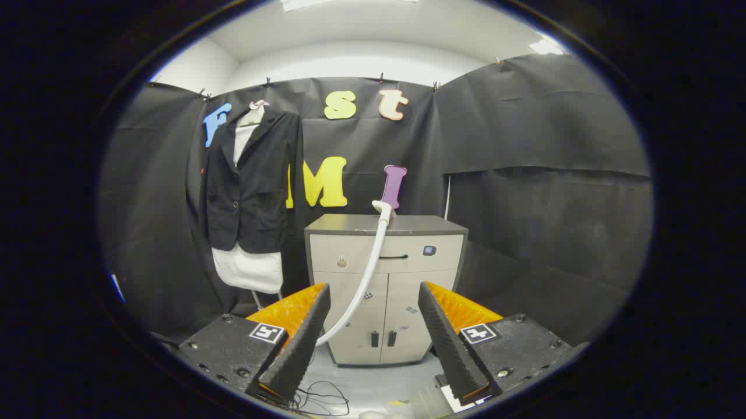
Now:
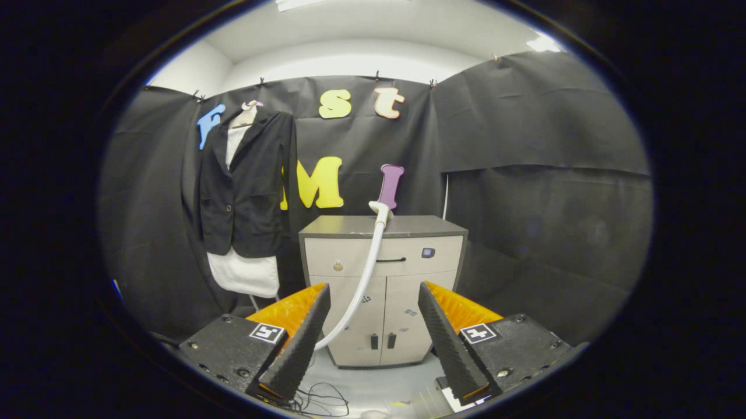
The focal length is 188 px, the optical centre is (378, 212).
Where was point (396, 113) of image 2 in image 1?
[400, 115]
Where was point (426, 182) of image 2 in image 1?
[428, 183]
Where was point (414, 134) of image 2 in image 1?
[417, 135]
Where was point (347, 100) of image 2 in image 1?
[352, 101]
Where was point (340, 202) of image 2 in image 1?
[344, 201]
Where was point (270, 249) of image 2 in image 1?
[275, 245]
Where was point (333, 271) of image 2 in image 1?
[336, 267]
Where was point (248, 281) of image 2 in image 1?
[252, 277]
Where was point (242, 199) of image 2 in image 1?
[248, 196]
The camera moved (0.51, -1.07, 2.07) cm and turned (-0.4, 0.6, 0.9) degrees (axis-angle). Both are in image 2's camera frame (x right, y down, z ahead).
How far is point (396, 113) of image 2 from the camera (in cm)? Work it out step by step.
Match in image 1: (400, 115)
Lens distortion: too large to triangulate
Estimated depth ≈ 96.6 cm
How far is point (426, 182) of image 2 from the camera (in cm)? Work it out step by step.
Match in image 1: (428, 183)
Lens distortion: small
With the camera's turn undone = (428, 183) rotated by (0.4, -0.6, -0.9) degrees = (425, 181)
Shift in x = 425 − 426 = -1 px, too small to triangulate
Estimated depth ≈ 106.4 cm
